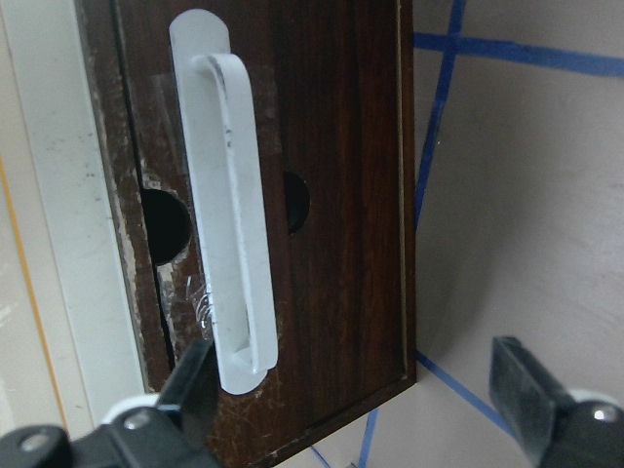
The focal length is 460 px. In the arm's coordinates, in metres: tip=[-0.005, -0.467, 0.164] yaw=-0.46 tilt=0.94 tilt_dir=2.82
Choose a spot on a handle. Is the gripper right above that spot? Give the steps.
Handle: at (211, 75)
Going straight down, the gripper lands at: (587, 245)
Error right in the picture ~ -0.103 m
Error up in the picture ~ 0.091 m
Picture right, in the arm's axes = (cos(yaw), sin(yaw)) = (cos(-0.46), sin(-0.46)) = (0.896, -0.444)
Picture up, in the arm's axes = (-sin(yaw), cos(yaw)) = (0.444, 0.896)
Move = error right * picture right + error up * picture up = -0.103 * (0.896, -0.444) + 0.091 * (0.444, 0.896) = (-0.052, 0.127) m
Goal = tip + move = (-0.005, -0.467) + (-0.052, 0.127) = (-0.057, -0.340) m
Length of the move = sqrt((-0.052)**2 + 0.127**2) = 0.137 m
Lined up (within 0.02 m)? 0.137 >= 0.02, so no
